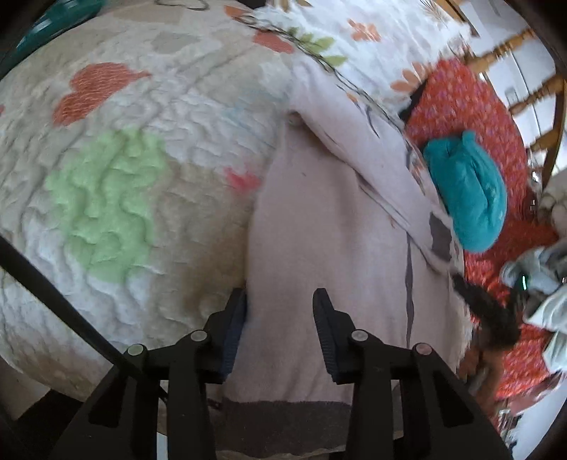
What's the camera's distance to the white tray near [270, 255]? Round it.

Not found

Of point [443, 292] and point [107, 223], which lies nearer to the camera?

Point [107, 223]

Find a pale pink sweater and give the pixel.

[319, 219]

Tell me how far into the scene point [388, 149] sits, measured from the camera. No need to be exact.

296 millimetres

